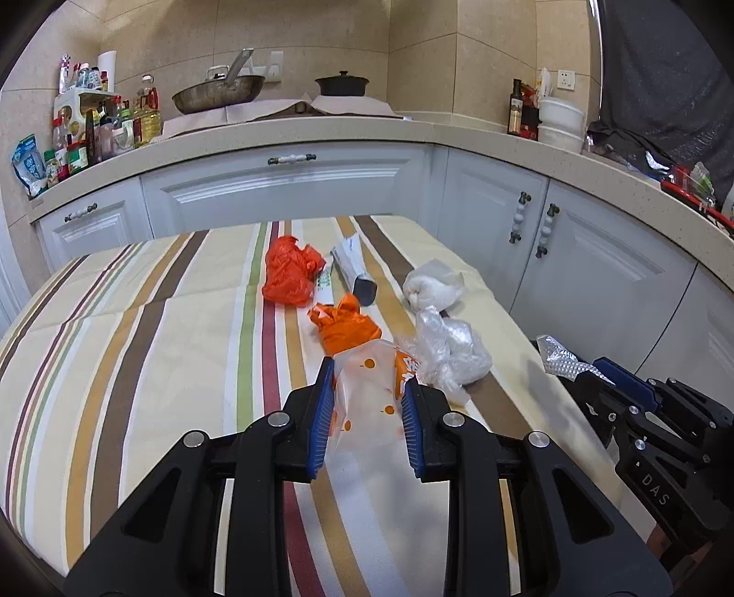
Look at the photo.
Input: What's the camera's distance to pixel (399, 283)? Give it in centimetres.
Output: 30.0 centimetres
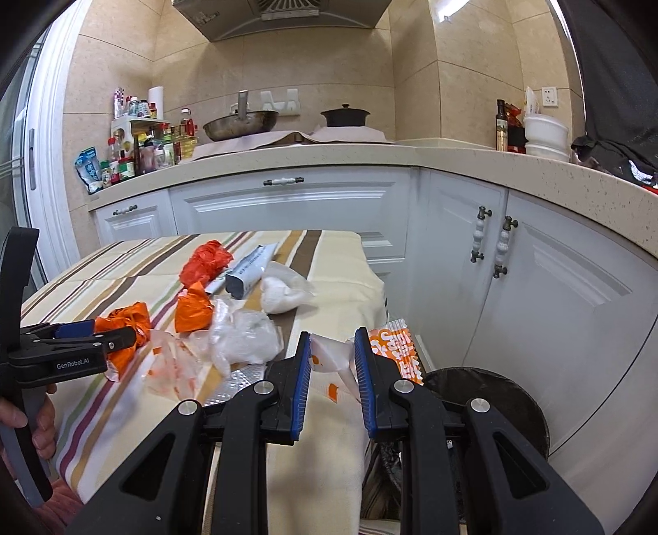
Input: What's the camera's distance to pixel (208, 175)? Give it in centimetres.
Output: 63.7 centimetres
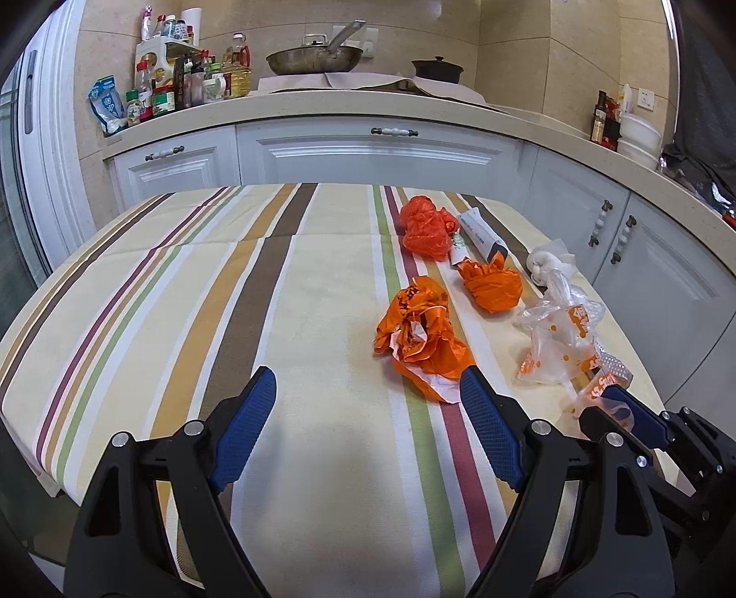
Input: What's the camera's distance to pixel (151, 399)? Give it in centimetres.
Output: 13.5 centimetres
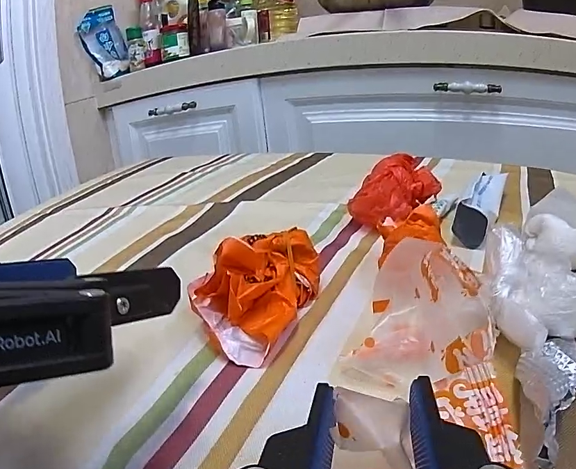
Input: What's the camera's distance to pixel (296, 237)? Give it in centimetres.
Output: 23.8 centimetres
